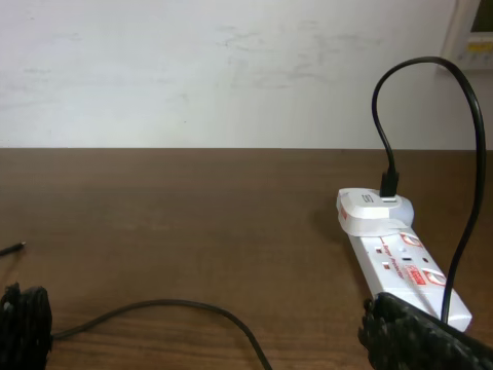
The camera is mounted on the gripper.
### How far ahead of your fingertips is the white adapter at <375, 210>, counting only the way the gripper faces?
22.8 centimeters

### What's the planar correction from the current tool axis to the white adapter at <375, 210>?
16.5 centimeters to the right, 9.5 centimeters down

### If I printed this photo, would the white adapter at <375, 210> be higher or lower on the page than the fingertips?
higher

